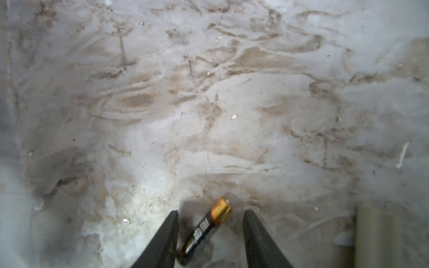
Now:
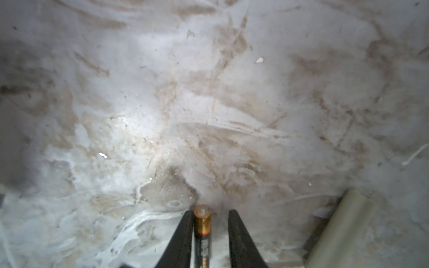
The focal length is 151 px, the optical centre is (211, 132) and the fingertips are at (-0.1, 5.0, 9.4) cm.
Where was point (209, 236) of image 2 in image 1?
out of view
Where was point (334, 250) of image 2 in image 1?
out of view
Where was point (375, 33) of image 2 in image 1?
[310, 78]
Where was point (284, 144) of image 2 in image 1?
[276, 175]
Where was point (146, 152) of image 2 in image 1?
[161, 209]
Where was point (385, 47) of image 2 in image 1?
[322, 84]
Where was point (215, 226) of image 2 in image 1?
out of view
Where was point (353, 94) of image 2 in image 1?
[315, 120]
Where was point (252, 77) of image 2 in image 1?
[232, 129]
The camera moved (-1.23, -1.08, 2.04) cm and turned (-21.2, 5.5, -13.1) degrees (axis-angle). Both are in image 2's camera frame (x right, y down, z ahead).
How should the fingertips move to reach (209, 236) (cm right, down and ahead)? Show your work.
Same point in image 1: out of view, so can't triangulate
Depth ≈ 8.9 cm
Right of the camera ≈ -0.1 cm
Down from the camera ≈ 5.7 cm
Offset = (right, down, depth) - fingertips = (-0.1, 5.7, 8.9) - (-0.1, 5.0, 9.4) = (0.0, 0.7, -0.5) cm
Would closing now pinch that exact spot? yes
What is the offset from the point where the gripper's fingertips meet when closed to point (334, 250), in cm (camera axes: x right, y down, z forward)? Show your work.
Same point in image 1: out of view, so can't triangulate
Depth ≈ 9.6 cm
Right of the camera ≈ 7.9 cm
Down from the camera ≈ 7.0 cm
Offset = (right, down, depth) - fingertips = (7.9, 7.0, 9.6) - (-0.1, 5.0, 9.4) = (8.0, 2.0, 0.2) cm
Would closing now pinch that exact spot? no
